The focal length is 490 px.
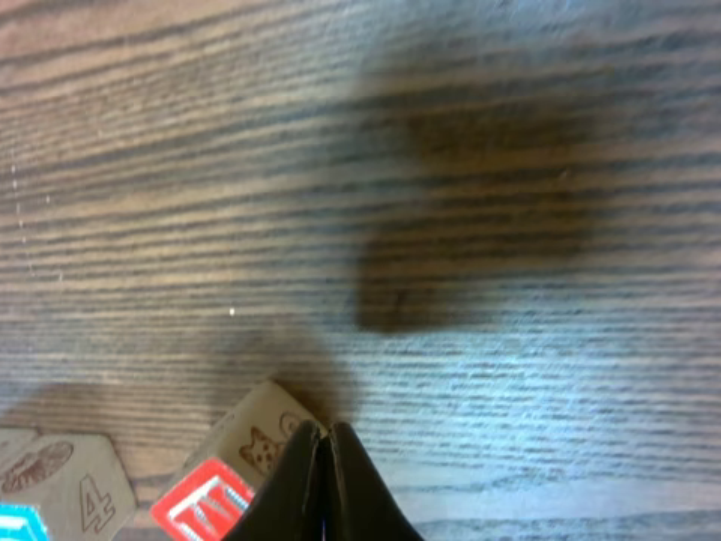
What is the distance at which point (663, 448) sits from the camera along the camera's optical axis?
4.30 inches

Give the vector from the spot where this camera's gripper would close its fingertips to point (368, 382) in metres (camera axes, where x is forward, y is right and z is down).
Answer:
(0.026, 0.010, -0.007)

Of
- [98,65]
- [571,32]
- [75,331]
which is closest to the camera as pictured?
[571,32]

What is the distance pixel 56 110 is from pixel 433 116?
0.09 m

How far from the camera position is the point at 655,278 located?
0.319 ft

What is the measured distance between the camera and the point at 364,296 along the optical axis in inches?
4.42

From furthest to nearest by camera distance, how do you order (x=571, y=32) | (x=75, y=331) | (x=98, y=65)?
1. (x=75, y=331)
2. (x=98, y=65)
3. (x=571, y=32)

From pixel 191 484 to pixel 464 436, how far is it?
0.06 m

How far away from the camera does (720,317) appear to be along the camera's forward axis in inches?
3.83

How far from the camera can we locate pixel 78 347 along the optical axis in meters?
0.14

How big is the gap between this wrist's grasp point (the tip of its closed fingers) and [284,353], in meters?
0.03

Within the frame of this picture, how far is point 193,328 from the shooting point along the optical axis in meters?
0.13

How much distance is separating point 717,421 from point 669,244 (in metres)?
0.04

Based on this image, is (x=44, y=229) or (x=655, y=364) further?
(x=44, y=229)

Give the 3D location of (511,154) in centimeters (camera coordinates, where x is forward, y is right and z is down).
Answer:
(9.5, 2.8, -2.2)

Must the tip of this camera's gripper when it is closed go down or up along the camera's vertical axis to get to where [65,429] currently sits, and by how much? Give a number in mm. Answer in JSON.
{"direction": "down", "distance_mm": 18}

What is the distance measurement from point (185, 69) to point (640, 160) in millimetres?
92

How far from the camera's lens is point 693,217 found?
0.09 m

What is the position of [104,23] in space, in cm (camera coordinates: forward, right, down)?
(10.2, -5.7, -5.5)

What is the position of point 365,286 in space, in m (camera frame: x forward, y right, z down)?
(0.111, 0.001, 0.004)

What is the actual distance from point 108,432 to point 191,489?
62 millimetres

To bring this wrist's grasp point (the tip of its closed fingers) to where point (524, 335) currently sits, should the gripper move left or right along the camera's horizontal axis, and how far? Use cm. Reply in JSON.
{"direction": "right", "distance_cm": 4.3}

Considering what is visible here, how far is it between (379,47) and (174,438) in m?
0.12

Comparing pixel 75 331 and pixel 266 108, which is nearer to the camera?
pixel 266 108

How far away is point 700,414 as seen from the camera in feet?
0.34

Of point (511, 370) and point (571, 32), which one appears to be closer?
point (571, 32)

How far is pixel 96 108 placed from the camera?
0.361 feet
